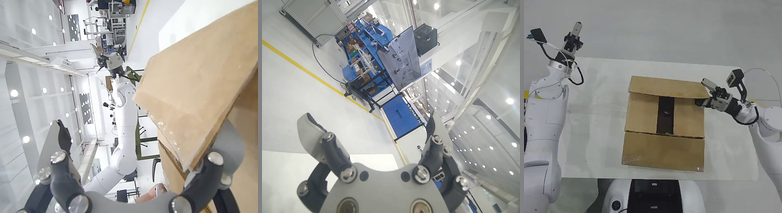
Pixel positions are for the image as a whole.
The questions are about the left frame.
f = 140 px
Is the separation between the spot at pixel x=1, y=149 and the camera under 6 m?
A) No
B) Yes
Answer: B)
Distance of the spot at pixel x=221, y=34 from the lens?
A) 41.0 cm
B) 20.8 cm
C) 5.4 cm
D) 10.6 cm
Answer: D)
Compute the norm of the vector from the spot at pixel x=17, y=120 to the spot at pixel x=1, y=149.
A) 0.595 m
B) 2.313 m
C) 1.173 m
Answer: C)
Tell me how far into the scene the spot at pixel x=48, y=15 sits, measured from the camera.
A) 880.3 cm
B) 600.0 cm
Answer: B)
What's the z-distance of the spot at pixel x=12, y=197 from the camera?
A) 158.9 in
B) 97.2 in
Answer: A)
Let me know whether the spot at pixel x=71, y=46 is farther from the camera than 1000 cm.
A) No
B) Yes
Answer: A)
